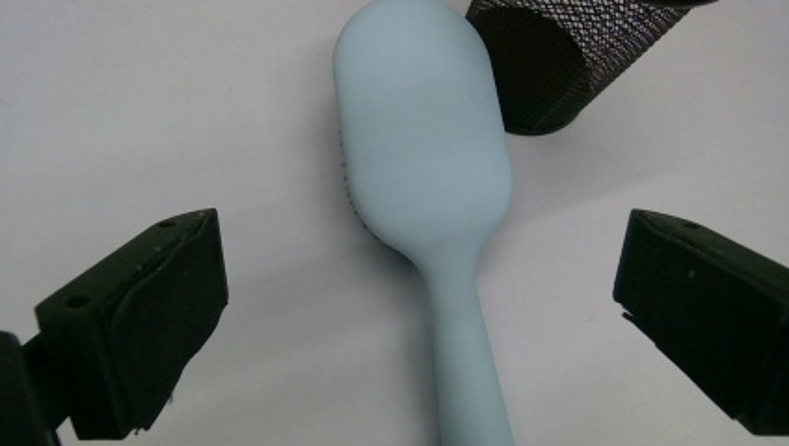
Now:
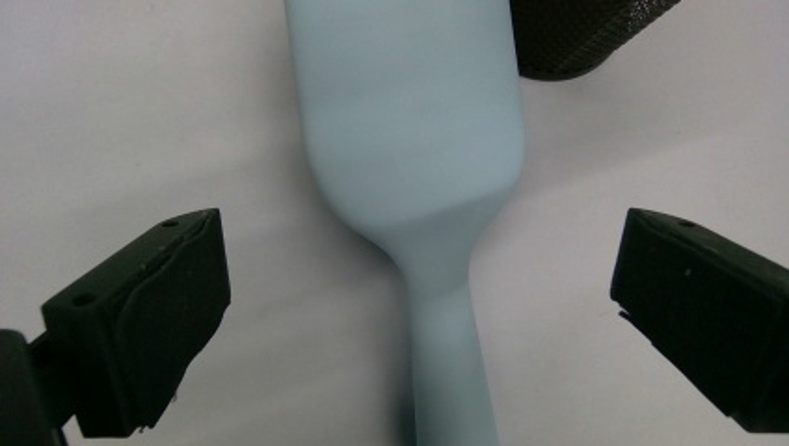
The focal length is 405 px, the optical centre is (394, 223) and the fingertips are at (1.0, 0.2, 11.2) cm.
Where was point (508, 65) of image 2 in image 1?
[495, 114]
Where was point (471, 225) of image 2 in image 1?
[476, 234]
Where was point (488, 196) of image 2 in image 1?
[487, 209]
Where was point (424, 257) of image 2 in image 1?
[439, 261]
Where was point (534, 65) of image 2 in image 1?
[518, 124]
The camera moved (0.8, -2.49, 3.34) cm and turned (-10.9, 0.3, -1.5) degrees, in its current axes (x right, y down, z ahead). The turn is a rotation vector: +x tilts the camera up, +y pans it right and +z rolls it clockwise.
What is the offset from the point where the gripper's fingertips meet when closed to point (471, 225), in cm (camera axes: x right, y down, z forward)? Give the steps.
In image 1: (476, 234)
Lens distortion: small
With the camera's turn undone = (476, 234) rotated by (10.9, -0.3, 1.5) degrees = (476, 159)
Parallax in y = 159 - 225 = -66 px
Pixels from centre = 159 - 223 = -64 px
Depth = (focal length · move down - pixels from centre · move ahead) / parallax = (405 · (-2.49) - (-64) · 3.34) / (-66) = (-1008.45 - (-213.76)) / (-66) = -794.69 / (-66) = 12.0 cm
Right of the camera = (x - centre x) · depth / focal length = (471 - 394) · 12.0 / 405 = 2.3 cm
Down from the camera = (y - centre y) · depth / focal length = (225 - 223) · 12.0 / 405 = 0.1 cm
Offset = (right, down, depth) - fingertips = (2.3, 0.1, 12.0) - (1.0, 0.2, 11.2) = (1.3, -0.1, 0.8) cm
Is that point where the fingertips would close? maybe
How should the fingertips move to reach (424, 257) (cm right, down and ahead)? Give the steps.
In image 1: (439, 261)
Lens distortion: small
With the camera's turn undone = (439, 261) rotated by (10.9, -0.3, 1.5) degrees = (437, 185)
Parallax in y = 185 - 257 = -72 px
Pixels from centre = 185 - 223 = -38 px
Depth = (focal length · move down - pixels from centre · move ahead) / parallax = (405 · (-2.49) - (-38) · 3.34) / (-72) = (-1008.45 - (-126.92)) / (-72) = -881.53 / (-72) = 12.2 cm
Right of the camera = (x - centre x) · depth / focal length = (424 - 394) · 12.2 / 405 = 0.9 cm
Down from the camera = (y - centre y) · depth / focal length = (257 - 223) · 12.2 / 405 = 1.0 cm
Offset = (right, down, depth) - fingertips = (0.9, 1.0, 12.2) - (1.0, 0.2, 11.2) = (-0.1, 0.8, 1.0) cm
Is that point where the fingertips would close? maybe
